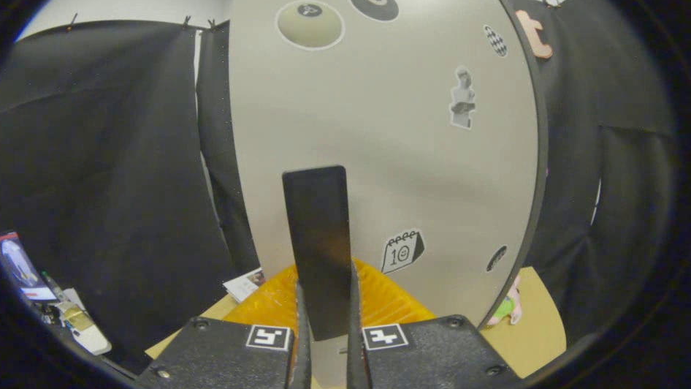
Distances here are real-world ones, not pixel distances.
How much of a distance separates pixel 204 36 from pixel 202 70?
0.27 metres

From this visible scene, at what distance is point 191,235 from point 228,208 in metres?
0.26

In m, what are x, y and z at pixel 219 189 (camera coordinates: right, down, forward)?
(-0.631, -0.015, 1.067)

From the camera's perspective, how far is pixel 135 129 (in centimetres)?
63.4

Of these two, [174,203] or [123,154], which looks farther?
[174,203]

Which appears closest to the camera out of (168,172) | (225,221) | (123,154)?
(123,154)

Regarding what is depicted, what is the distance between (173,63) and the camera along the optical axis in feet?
2.30

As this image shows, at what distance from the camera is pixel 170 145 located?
0.81m

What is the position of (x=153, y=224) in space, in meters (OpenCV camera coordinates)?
(-0.810, 0.180, 0.747)

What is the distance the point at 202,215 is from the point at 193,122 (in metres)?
0.52

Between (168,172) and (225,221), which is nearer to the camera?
(168,172)

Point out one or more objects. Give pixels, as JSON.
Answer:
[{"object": "thin upright handle", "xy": [321, 248]}]

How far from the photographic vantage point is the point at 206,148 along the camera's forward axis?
1.00 m

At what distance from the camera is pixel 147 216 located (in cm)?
72.5

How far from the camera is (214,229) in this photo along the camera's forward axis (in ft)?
3.40

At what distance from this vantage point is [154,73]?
2.075 feet

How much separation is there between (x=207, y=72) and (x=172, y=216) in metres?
0.84

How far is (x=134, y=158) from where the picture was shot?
65.4 centimetres
